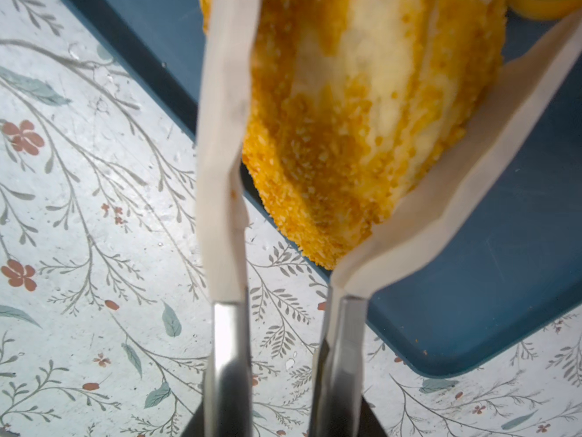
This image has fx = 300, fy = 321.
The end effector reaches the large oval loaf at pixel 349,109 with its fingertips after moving two centimetres right, eight centimetres up and two centimetres forward.
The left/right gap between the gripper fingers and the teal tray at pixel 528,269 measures sixteen centimetres right.
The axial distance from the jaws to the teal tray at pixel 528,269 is ten centimetres.
